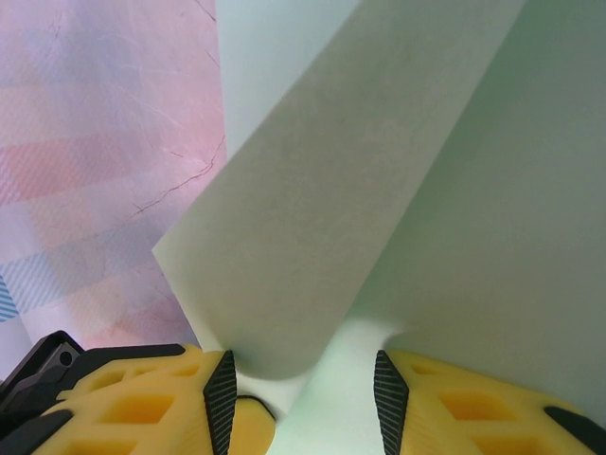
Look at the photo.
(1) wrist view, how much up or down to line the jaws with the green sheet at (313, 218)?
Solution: 39 millimeters up
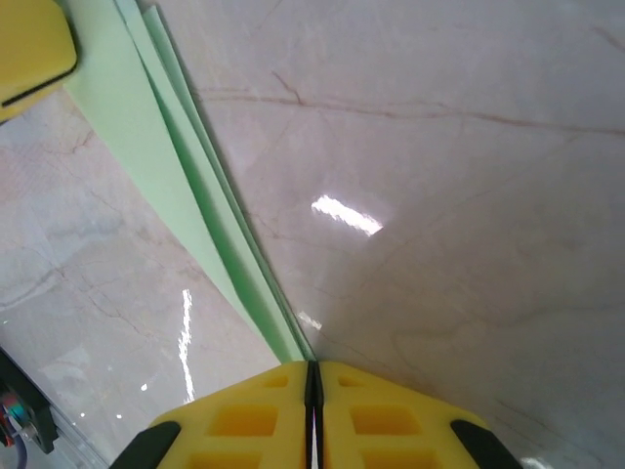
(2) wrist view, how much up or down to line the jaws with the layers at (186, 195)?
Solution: 39 millimeters up
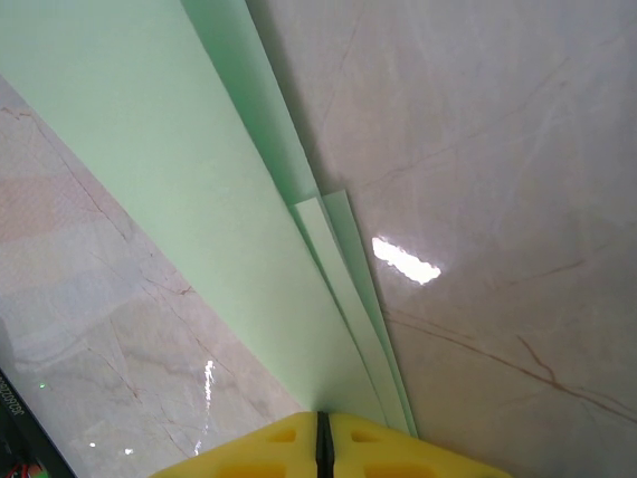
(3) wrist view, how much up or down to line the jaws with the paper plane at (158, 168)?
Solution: 48 millimeters up
